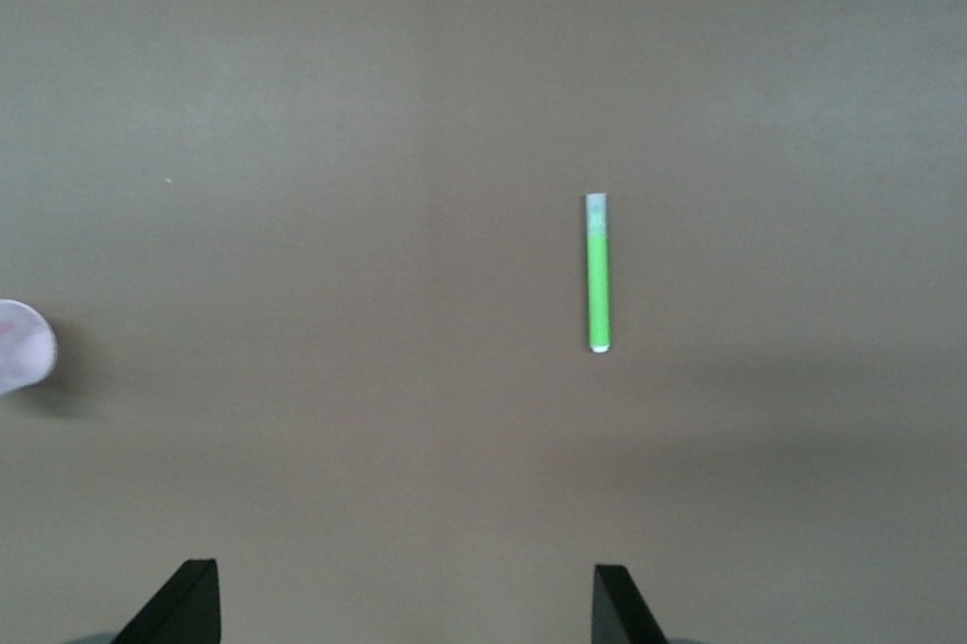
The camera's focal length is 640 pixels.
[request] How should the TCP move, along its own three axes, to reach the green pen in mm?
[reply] 135 mm right / 80 mm up / 379 mm forward
